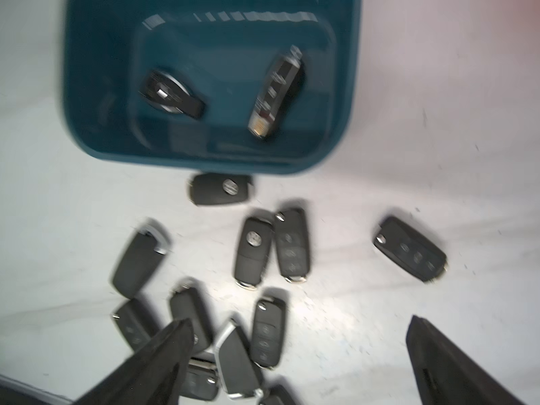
Query: distance camera the black car key at (407, 248)
Tell me briefly.
Result: About 0.205m.
Query: In the left-right direction, how far is the black car key at (407, 248) from the fingers? Tell me briefly.
Result: Roughly 0.094m right.
